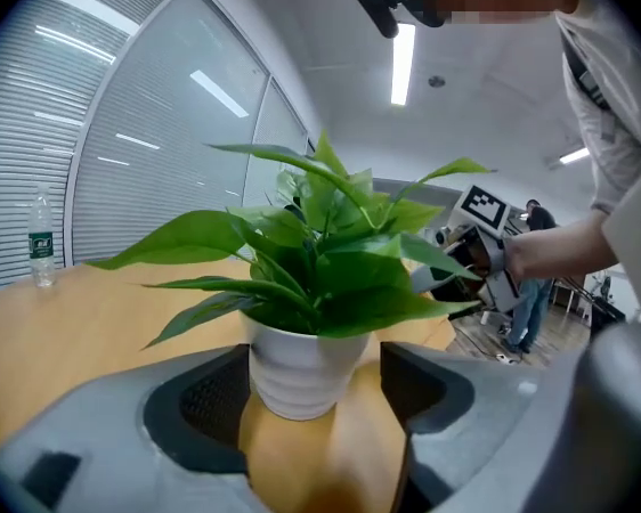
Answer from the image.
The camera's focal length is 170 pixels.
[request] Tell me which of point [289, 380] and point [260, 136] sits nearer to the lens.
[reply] point [289, 380]
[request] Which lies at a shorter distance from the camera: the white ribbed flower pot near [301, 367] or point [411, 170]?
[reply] the white ribbed flower pot near [301, 367]
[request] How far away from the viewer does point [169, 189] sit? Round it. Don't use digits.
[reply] seventy centimetres
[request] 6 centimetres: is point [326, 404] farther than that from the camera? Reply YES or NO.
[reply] YES
